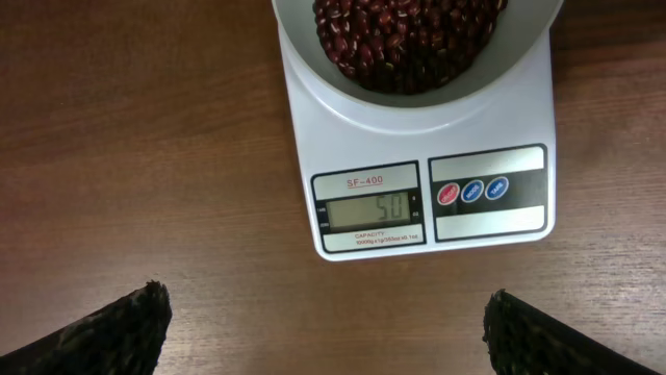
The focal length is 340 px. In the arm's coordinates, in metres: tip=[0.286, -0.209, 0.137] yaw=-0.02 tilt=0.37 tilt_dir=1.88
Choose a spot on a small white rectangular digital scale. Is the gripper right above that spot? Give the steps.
Small white rectangular digital scale: at (431, 188)
Spot straight below the gripper: (355, 218)
Gap right in the picture ≈ 0.047 m
Gap up in the picture ≈ 0.021 m
Picture right, in the arm's axes = (cos(yaw), sin(yaw)) = (cos(-0.02), sin(-0.02)) = (1.000, -0.020)
Picture up, in the arm's axes = (-sin(yaw), cos(yaw)) = (0.020, 1.000)
Move = gap right × picture right + gap up × picture up = 0.047 × (1.000, -0.020) + 0.021 × (0.020, 1.000) = (0.047, 0.020) m
Goal = tip + move = (0.286, -0.209) + (0.047, 0.020) = (0.333, -0.189) m
Distance to move = √(0.047² + 0.020²) = 0.051 m
Lined up (within 0.02 m)? 0.051 ≥ 0.02, so no
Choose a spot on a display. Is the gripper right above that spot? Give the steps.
Display: at (378, 209)
Spot straight below the gripper: (355, 218)
Gap right in the picture ≈ 0.014 m
Gap up in the picture ≈ 0.006 m
Picture right, in the arm's axes = (cos(yaw), sin(yaw)) = (cos(-0.02), sin(-0.02)) = (1.000, -0.020)
Picture up, in the arm's axes = (-sin(yaw), cos(yaw)) = (0.020, 1.000)
Move = gap right × picture right + gap up × picture up = 0.014 × (1.000, -0.020) + 0.006 × (0.020, 1.000) = (0.014, 0.006) m
Goal = tip + move = (0.286, -0.209) + (0.014, 0.006) = (0.300, -0.203) m
Distance to move = √(0.014² + 0.006²) = 0.015 m
Lined up (within 0.02 m)? 0.015 < 0.02, so yes
